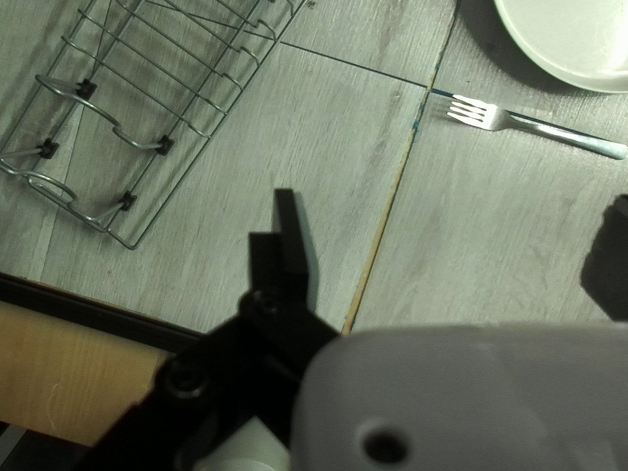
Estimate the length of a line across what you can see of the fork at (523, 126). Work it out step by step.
True span: about 17.3 cm
Opposite edges: (451, 106), (627, 155)
Span in pixels = sqrt((627 - 451)^2 + (155 - 106)^2) = 183 px
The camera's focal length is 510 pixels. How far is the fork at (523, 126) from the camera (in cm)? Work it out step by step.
Distance = focal length * true span / span in pixels = 510 * 17.3 / 183 = 48.2 cm
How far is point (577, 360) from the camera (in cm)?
7.5
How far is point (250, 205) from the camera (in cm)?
50.6
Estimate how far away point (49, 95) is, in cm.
49.7
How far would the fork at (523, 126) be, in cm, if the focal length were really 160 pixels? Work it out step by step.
Distance = focal length * true span / span in pixels = 160 * 17.3 / 183 = 15.1 cm
